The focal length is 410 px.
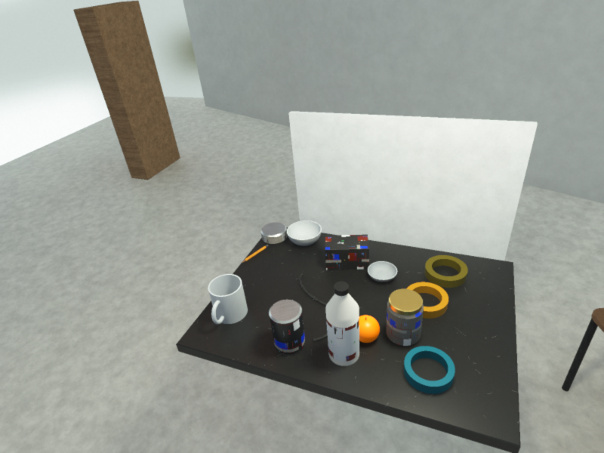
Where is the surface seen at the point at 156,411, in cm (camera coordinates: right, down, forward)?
(-66.2, 84.1, 185.3)

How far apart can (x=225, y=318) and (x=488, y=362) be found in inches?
24.29

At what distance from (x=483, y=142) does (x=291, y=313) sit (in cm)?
81.2

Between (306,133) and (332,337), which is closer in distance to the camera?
(332,337)

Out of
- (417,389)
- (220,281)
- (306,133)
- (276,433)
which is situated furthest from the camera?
(276,433)

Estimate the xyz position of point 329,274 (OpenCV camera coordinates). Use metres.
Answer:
(0.079, 0.137, 1.166)

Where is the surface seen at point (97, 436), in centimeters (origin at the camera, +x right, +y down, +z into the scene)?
(-89.3, 91.6, 177.3)

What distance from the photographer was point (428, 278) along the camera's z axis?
110.9 centimetres

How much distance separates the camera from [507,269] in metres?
1.120

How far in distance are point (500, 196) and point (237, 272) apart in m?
0.874

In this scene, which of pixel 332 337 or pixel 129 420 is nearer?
pixel 332 337

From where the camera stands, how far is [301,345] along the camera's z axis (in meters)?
0.939

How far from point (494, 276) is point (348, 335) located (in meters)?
0.502

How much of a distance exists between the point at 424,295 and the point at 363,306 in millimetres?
165

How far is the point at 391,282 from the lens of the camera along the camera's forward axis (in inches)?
43.91

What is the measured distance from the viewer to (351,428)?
1709 mm

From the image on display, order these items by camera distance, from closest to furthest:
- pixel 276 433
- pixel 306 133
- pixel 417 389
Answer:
pixel 417 389 → pixel 306 133 → pixel 276 433

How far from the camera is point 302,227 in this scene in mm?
1341

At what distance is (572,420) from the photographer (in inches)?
65.41

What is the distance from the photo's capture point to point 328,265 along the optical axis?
117.2 cm

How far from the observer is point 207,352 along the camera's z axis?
966 mm

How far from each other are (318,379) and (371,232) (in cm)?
80.3
